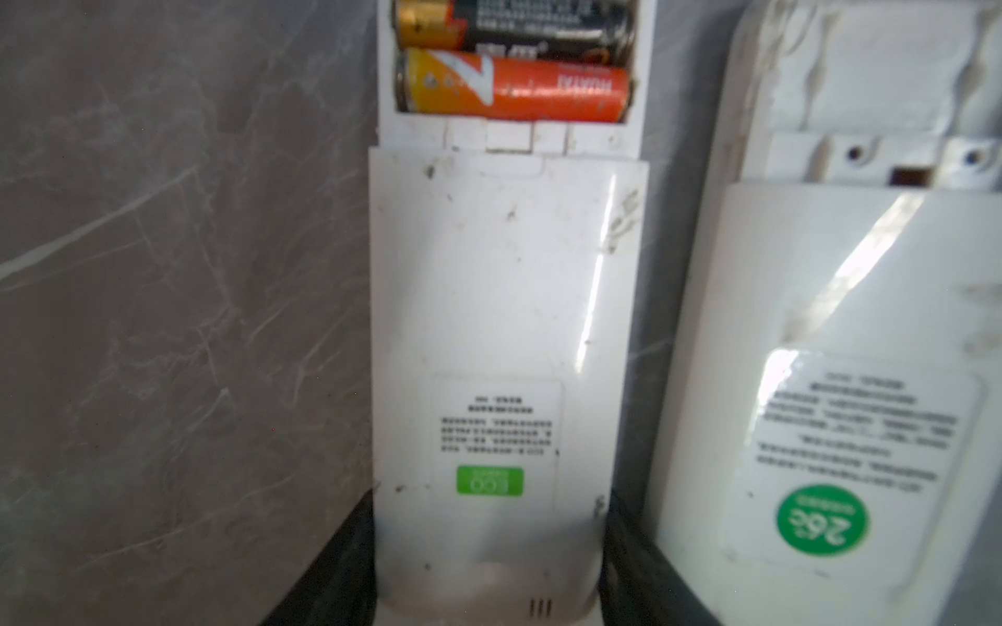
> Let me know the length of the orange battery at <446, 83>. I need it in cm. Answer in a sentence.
Taking its longest dimension, the orange battery at <446, 83> measures about 4 centimeters.
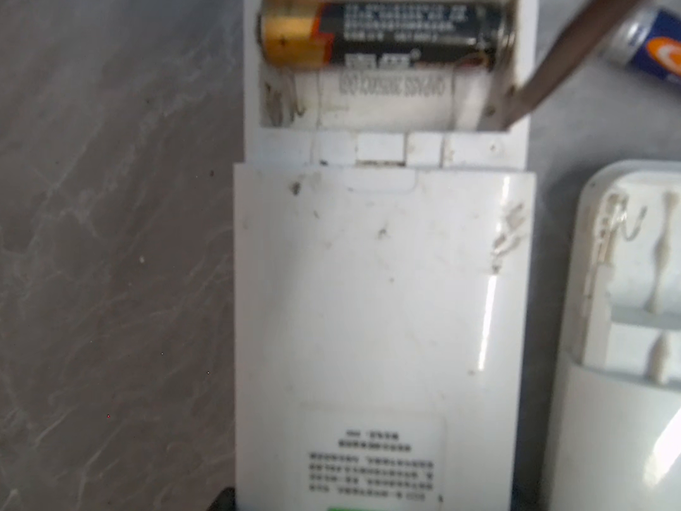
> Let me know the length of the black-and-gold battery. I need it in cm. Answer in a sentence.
Taking its longest dimension, the black-and-gold battery measures about 5 centimeters.
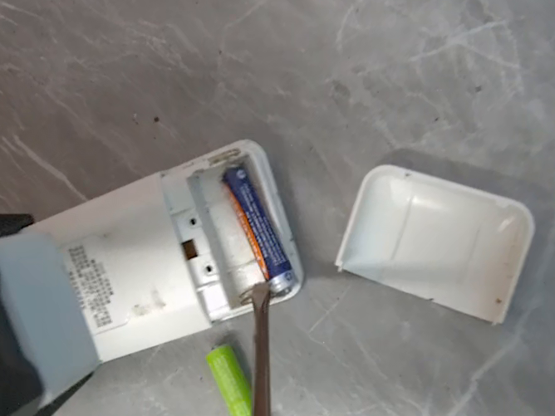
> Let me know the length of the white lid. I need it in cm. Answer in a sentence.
Taking its longest dimension, the white lid measures about 6 centimeters.
